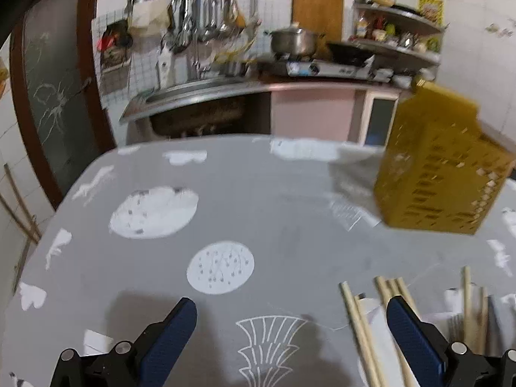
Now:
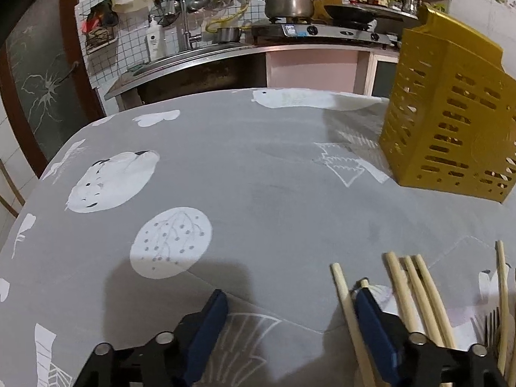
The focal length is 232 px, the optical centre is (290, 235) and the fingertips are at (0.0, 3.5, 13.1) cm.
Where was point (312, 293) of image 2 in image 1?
[326, 303]
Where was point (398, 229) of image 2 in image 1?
[385, 260]
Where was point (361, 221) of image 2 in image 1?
[358, 255]
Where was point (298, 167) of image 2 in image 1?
[311, 213]
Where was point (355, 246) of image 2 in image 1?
[354, 272]
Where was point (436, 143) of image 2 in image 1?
[416, 195]
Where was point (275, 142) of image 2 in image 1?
[292, 191]
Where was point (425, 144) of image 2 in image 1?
[407, 196]
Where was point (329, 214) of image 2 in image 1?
[336, 250]
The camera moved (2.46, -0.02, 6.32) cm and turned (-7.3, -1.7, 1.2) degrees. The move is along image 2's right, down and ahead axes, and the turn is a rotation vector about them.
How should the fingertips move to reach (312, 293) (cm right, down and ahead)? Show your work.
In image 1: (326, 303)
Lens distortion: too large to triangulate
Depth by eye ≈ 12.3 cm
Right of the camera = (x - centre x) × depth / focal length = (312 - 290) × 12.3 / 232 = 1.2 cm
Down from the camera = (y - centre y) × depth / focal length = (293 - 235) × 12.3 / 232 = 3.1 cm
Offset = (right, down, depth) - fingertips = (1.2, 3.1, 12.3) - (0.0, 3.5, 13.1) = (1.2, -0.4, -0.8) cm
Is that point where the fingertips would close? yes
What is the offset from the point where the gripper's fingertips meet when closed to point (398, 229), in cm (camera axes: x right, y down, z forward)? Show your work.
In image 1: (385, 260)
Lens distortion: small
Without the rotation = (385, 260) rotated by (7.3, 1.7, -1.2) degrees = (393, 228)
Disparity in x = 393 - 398 = -5 px, too small to triangulate
Depth by eye ≈ 14.9 cm
Right of the camera ≈ 7.5 cm
Down from the camera ≈ -0.3 cm
Offset = (right, down, depth) - fingertips = (7.5, -0.3, 14.9) - (0.0, 3.5, 13.1) = (7.5, -3.8, 1.8) cm
Is that point where the fingertips would close? no
